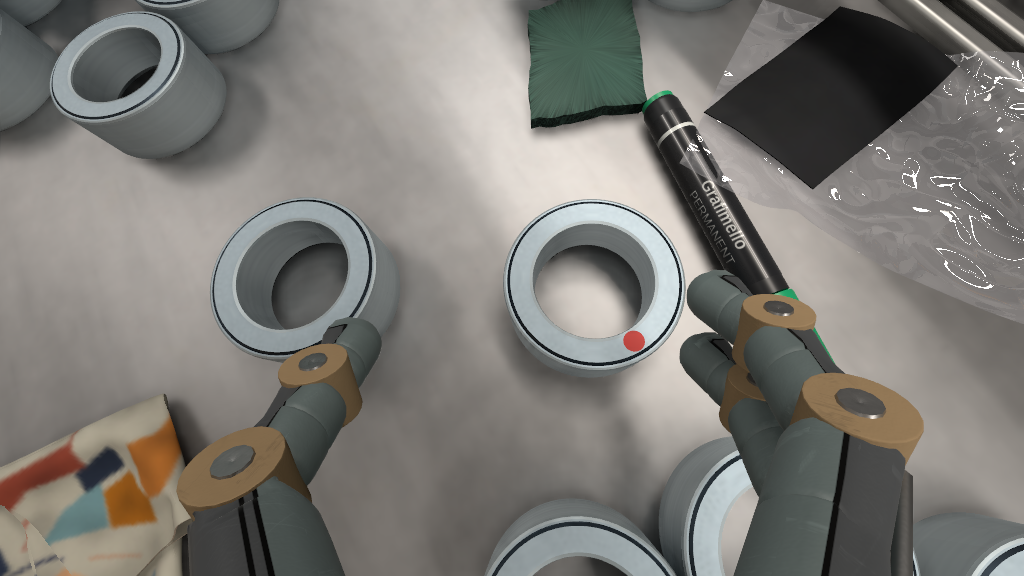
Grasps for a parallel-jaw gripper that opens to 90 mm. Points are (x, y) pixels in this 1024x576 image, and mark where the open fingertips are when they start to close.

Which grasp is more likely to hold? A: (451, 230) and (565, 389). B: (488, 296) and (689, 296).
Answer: B

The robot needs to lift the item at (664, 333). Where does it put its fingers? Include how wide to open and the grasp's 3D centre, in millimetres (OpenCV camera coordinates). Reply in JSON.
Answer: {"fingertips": [[489, 259], [693, 331]], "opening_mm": 90, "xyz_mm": [32, 2, 178]}

